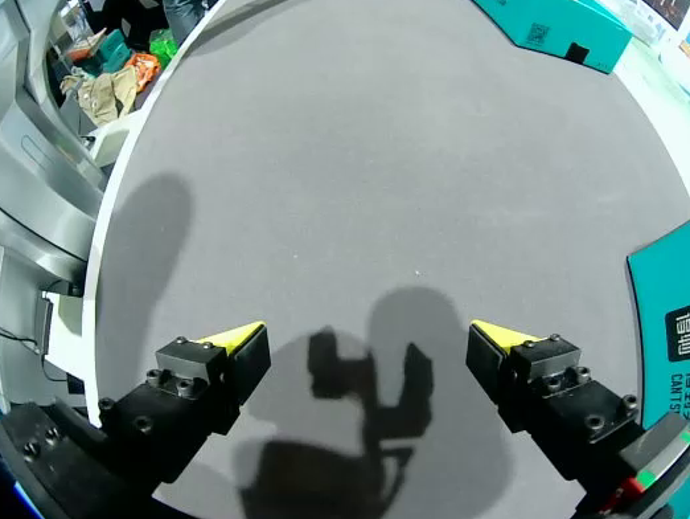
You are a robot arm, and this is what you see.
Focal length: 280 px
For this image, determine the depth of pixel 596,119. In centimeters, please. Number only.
26.0
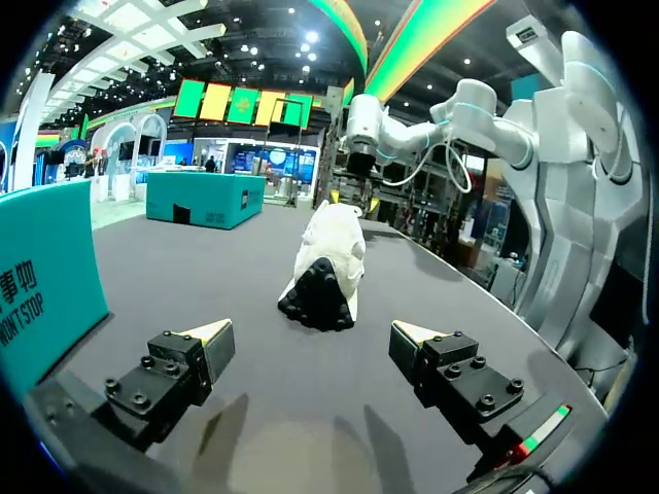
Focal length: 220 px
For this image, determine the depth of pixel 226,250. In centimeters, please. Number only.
39.0
